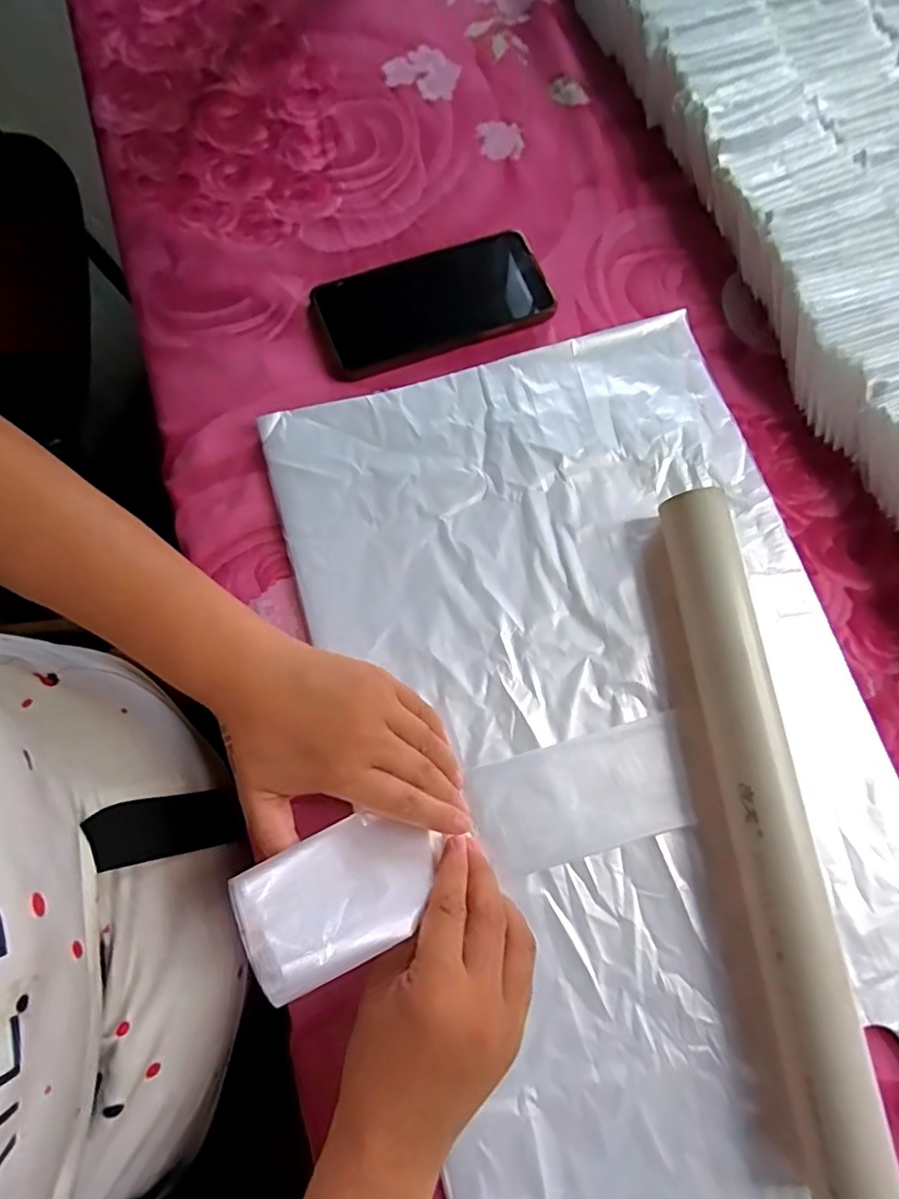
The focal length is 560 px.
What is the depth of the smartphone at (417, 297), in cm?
39.9
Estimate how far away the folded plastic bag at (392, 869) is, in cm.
28.8
